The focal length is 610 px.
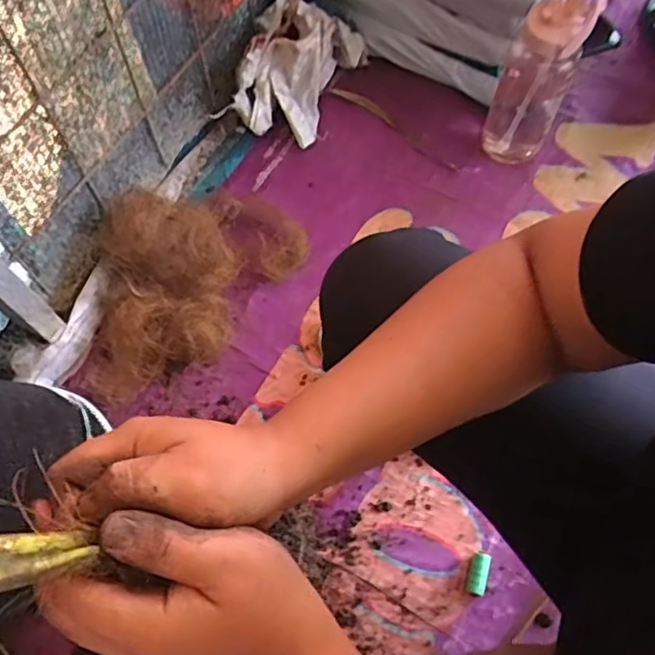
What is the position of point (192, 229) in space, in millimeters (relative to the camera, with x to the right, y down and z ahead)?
(-201, -146, 907)

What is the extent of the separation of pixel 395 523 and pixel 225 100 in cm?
78.4

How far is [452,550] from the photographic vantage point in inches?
32.48

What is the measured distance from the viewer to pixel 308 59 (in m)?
1.028

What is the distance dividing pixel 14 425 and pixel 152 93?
57.3 centimetres

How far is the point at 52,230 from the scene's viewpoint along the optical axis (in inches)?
34.59

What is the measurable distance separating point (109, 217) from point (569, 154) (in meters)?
0.819

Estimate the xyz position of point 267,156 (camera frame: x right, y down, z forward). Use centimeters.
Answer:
(-10.9, -31.2, 110.8)

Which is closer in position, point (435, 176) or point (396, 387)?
point (396, 387)

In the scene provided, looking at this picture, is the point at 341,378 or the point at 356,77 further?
the point at 356,77

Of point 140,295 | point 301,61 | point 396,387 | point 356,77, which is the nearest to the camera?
point 396,387

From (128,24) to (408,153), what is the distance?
500mm

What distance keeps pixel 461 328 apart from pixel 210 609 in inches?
7.82

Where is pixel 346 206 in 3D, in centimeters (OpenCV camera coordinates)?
(3.3, -21.8, 108.8)

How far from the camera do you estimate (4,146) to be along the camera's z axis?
2.433 ft

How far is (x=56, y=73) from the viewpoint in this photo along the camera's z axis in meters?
0.764

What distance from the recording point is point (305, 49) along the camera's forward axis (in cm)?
101.6

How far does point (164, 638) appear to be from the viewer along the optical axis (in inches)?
10.11

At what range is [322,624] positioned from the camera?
28.7 centimetres

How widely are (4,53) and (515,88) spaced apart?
76.3 cm

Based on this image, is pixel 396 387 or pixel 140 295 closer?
pixel 396 387

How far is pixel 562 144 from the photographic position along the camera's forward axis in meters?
1.130

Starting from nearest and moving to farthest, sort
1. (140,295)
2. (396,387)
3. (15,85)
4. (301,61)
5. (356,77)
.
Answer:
(396,387), (15,85), (140,295), (301,61), (356,77)
